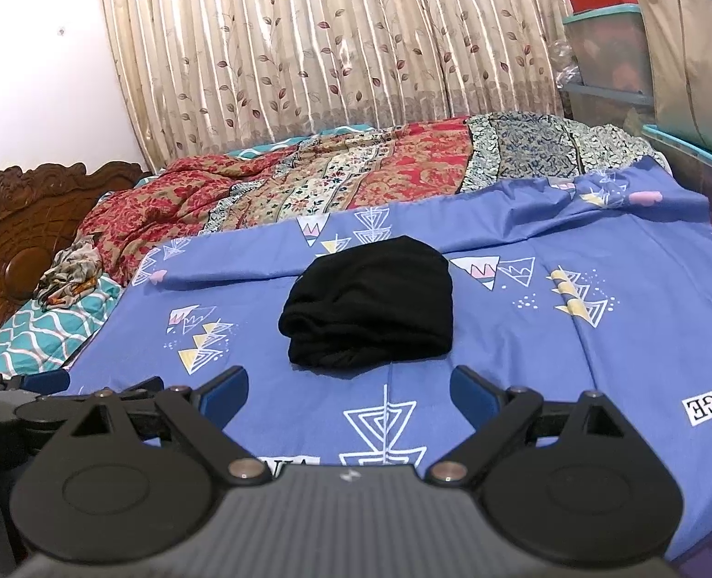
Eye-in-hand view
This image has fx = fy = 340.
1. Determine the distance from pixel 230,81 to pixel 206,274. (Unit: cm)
102.5 centimeters
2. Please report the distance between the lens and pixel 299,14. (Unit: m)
1.048 meters
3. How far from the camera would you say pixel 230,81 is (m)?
1.234 meters
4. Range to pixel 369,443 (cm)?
32.5 centimeters
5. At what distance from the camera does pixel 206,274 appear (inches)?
29.5 inches
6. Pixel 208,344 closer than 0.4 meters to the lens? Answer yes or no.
no
